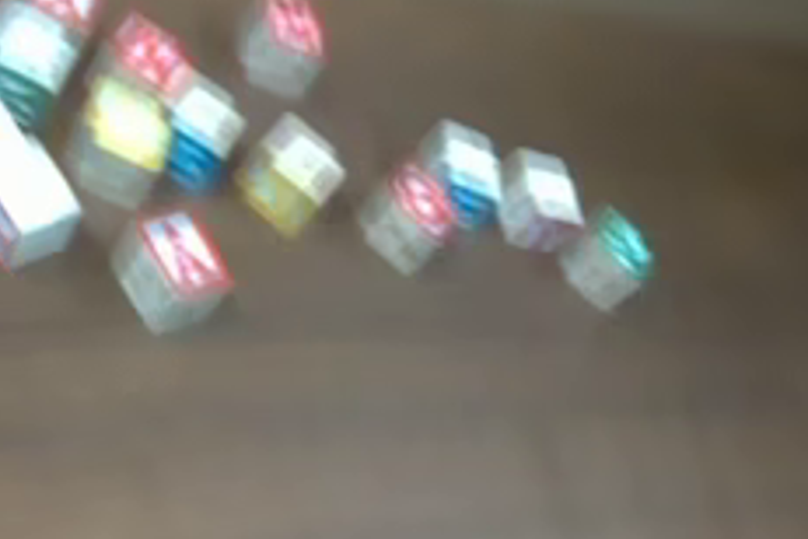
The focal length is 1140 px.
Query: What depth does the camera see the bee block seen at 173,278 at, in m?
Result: 0.452 m
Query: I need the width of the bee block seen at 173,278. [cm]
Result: 4.0 cm
